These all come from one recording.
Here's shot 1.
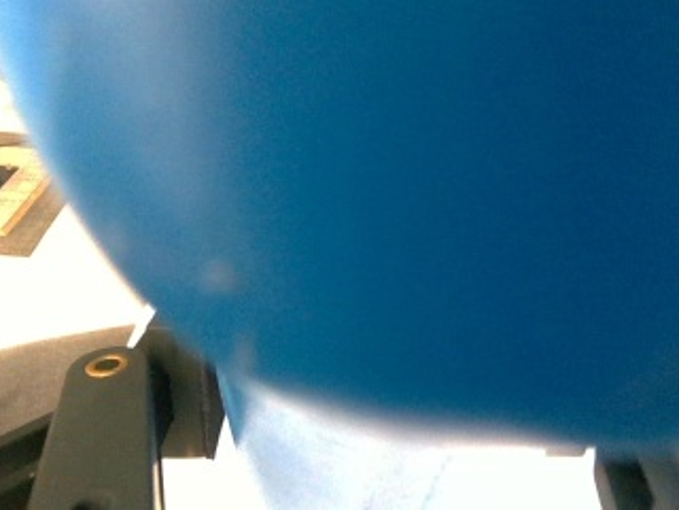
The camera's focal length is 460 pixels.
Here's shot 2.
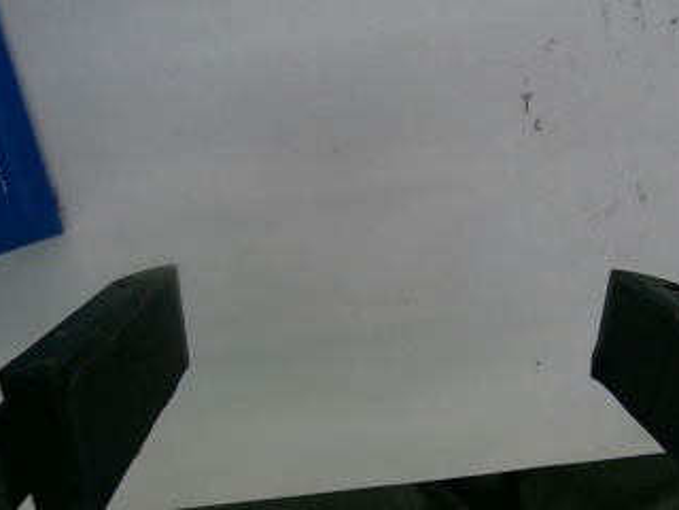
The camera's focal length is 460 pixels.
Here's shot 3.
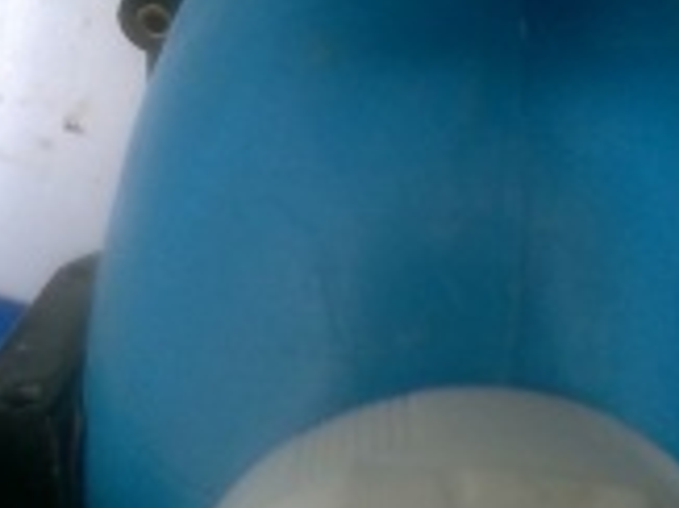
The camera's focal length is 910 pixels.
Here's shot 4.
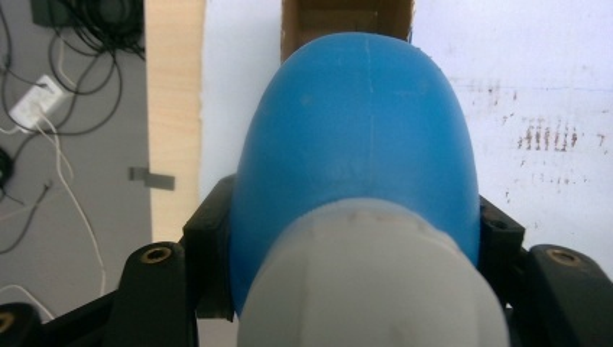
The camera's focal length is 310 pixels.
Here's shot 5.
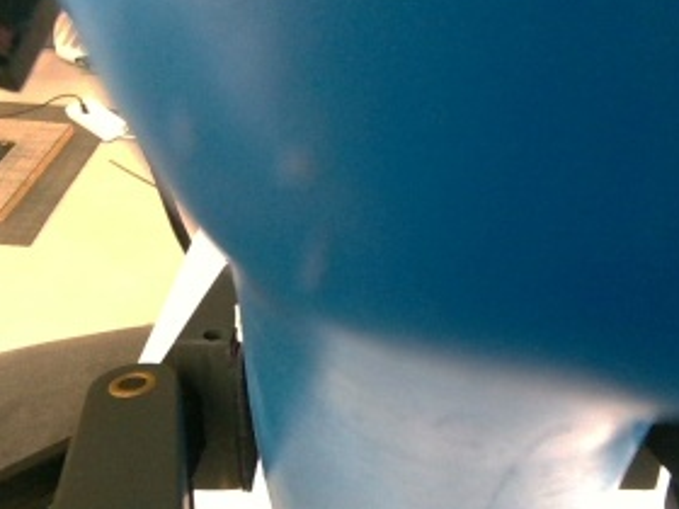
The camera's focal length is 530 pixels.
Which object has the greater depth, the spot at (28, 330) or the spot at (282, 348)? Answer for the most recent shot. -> the spot at (28, 330)
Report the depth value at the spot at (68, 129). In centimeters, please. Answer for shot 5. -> 194 cm
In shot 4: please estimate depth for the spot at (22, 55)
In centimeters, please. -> 111 cm
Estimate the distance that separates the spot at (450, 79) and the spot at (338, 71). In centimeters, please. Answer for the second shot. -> 4 cm
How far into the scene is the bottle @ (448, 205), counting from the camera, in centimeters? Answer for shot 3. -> 7 cm
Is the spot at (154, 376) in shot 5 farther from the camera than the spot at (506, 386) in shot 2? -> nope
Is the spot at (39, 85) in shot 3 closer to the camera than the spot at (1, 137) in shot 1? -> yep
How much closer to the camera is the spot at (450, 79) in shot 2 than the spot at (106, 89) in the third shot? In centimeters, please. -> 17 cm
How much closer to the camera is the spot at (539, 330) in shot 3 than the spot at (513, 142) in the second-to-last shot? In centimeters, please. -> 34 cm
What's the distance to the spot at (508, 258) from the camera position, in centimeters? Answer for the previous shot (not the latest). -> 8 cm
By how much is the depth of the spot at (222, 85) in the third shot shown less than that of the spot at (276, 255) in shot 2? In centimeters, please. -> 12 cm
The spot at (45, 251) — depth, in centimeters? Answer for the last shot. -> 153 cm
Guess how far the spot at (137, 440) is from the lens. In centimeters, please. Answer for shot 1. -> 6 cm
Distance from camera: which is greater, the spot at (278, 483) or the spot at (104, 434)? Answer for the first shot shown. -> the spot at (278, 483)
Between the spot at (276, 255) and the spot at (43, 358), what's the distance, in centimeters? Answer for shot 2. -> 13 cm
